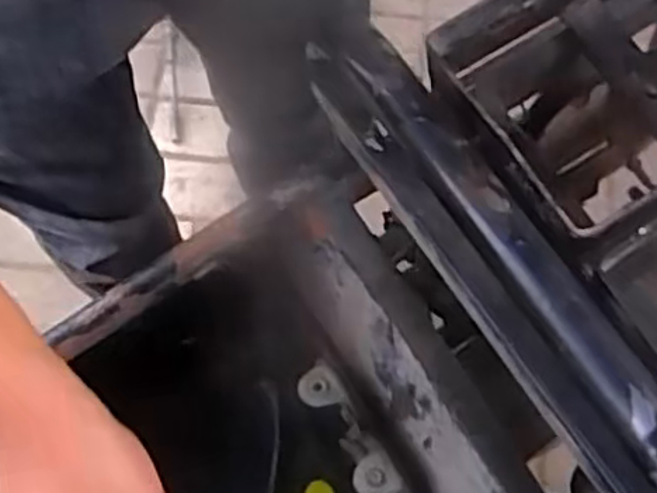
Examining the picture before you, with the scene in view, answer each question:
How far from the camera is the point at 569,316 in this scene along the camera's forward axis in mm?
317

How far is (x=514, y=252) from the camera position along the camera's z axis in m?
0.329

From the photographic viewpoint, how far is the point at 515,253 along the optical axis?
32.8 centimetres

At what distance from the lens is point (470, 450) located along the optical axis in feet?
1.321

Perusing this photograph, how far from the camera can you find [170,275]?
456 millimetres

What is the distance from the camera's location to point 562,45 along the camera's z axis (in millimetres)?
571

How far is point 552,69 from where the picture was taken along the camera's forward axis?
58.7cm

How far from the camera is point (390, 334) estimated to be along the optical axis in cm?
43.6

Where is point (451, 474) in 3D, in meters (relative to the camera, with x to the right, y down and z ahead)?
(0.066, 0.122, 0.434)

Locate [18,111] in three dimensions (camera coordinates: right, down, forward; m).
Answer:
(-0.193, -0.083, 0.560)

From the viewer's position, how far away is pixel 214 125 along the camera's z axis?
128.3 cm

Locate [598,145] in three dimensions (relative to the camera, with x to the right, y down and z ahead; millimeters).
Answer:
(280, -103, 845)

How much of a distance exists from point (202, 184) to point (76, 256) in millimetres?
541
